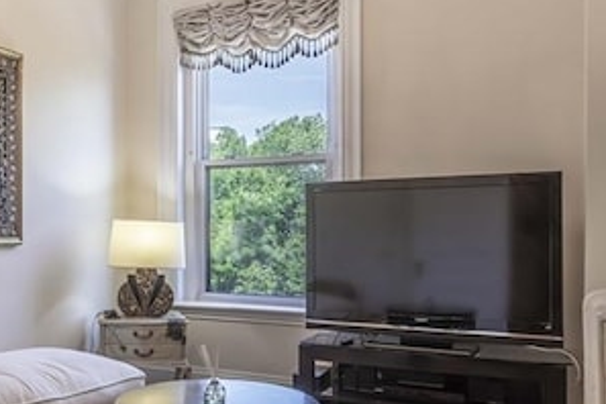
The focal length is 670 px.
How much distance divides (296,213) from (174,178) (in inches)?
32.7

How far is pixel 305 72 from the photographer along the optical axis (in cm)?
420

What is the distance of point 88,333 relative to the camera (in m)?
3.96

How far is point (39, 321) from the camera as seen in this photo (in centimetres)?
357

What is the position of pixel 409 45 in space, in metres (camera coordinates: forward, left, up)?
(3.89, -0.56, 0.85)

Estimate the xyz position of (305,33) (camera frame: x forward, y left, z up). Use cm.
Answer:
(407, 1, 99)

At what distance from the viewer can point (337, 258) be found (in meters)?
3.56

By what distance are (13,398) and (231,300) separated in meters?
2.10

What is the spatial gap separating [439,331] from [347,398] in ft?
1.79

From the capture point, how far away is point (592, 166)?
3.18 m

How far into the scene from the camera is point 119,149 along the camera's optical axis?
436 cm

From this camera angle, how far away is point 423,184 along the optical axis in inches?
135

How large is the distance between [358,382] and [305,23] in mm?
2059

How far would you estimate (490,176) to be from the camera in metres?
3.32

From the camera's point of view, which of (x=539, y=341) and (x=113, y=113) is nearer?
(x=539, y=341)

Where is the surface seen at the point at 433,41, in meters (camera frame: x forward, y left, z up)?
(3.85, -0.68, 0.86)

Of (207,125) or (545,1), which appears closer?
(545,1)

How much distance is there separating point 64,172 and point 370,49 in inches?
74.5

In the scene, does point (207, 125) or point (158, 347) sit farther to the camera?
point (207, 125)

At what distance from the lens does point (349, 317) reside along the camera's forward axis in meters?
3.52

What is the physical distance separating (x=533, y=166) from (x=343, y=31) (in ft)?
4.13
